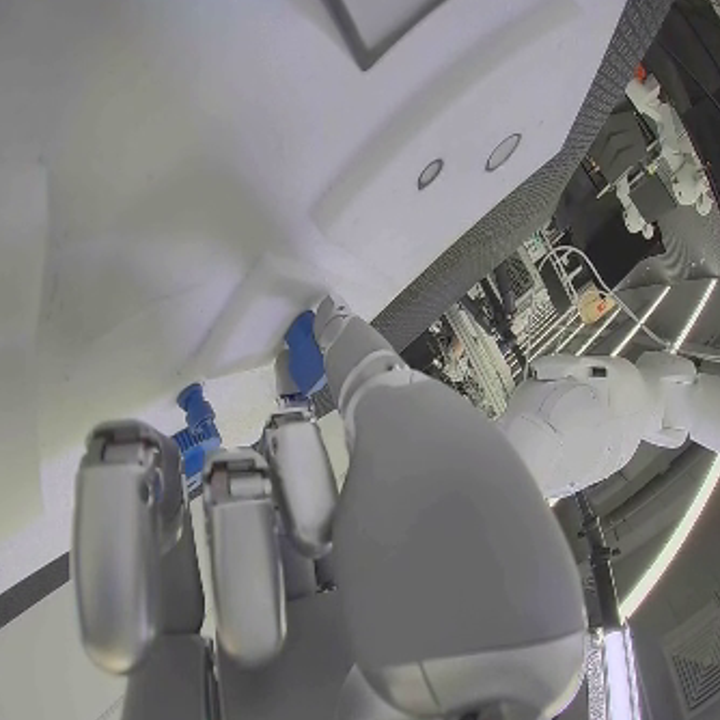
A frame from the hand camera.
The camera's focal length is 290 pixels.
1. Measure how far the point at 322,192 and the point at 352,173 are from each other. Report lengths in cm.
1.1
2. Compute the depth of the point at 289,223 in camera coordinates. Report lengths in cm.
9.0
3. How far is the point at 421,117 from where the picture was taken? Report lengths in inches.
3.3
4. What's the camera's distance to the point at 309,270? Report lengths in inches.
4.7
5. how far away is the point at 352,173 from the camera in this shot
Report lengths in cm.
8.8
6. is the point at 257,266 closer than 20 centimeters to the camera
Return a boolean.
true
